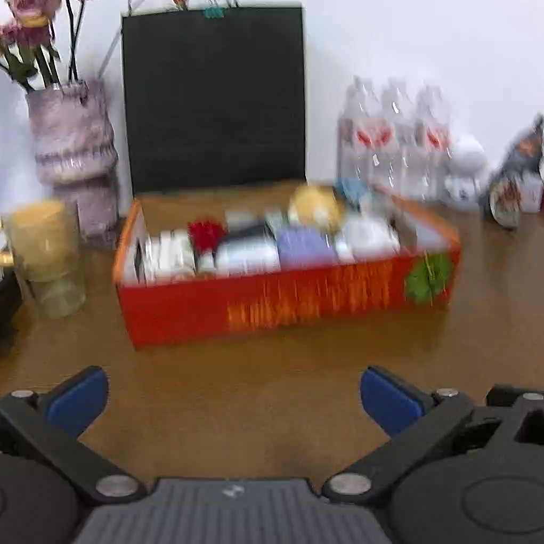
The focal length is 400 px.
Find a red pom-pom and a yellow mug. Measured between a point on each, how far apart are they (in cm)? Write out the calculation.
Red pom-pom: pixel (204, 232), depth ≈ 44.5 cm
Yellow mug: pixel (41, 232), depth ≈ 35.2 cm
Difference in the image plane ≈ 15.3 cm
Depth difference = 44.5 − 35.2 = 9.3 cm
Distance = √(difference in the image plane² + depth difference²) = √(15.3² + 9.3²) = 17.9 cm
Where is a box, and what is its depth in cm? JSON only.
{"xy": [201, 306], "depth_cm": 32.6}
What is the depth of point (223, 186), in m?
0.562
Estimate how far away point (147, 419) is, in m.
0.270
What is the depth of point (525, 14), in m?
0.515
